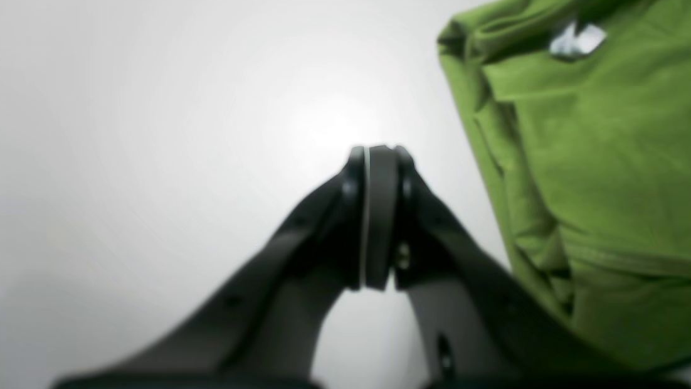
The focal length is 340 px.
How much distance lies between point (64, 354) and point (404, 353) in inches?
9.24

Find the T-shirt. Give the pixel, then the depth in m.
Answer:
(624, 173), 0.126 m

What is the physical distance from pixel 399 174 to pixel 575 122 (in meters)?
0.10

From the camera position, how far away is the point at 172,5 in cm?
28.7

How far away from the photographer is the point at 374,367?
0.621ft

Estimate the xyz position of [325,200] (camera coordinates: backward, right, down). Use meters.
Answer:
(-0.093, -0.005, 0.002)

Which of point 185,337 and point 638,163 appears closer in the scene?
point 185,337

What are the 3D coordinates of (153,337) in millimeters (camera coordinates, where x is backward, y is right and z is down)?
(-231, -124, 93)

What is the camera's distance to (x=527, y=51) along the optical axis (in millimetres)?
163

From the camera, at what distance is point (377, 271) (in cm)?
10.1

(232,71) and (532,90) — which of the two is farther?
(232,71)

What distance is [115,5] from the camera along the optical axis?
306 millimetres

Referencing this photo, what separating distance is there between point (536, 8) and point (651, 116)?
2.99 inches

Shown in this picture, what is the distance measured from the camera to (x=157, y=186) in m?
0.26

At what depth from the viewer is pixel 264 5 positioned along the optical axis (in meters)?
0.26

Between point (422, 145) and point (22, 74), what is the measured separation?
0.36 m

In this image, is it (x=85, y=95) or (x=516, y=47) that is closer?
(x=516, y=47)

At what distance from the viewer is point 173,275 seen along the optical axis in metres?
0.24
